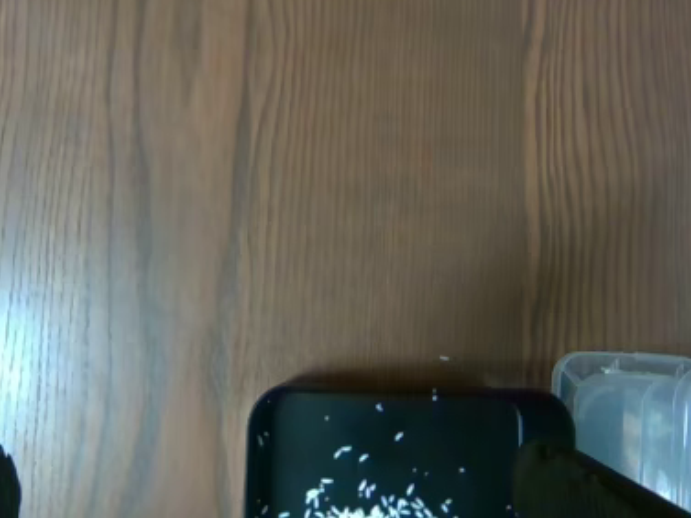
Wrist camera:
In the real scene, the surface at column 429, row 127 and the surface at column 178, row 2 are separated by 7.2 inches, point to point.
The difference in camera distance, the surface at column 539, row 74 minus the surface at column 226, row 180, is 2.5 inches.
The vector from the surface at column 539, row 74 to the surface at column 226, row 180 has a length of 9.0 inches.
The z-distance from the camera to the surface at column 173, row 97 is 14.3 inches.
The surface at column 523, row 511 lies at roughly 3.8 inches from the camera.
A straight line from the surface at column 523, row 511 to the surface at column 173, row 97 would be 13.0 inches long.
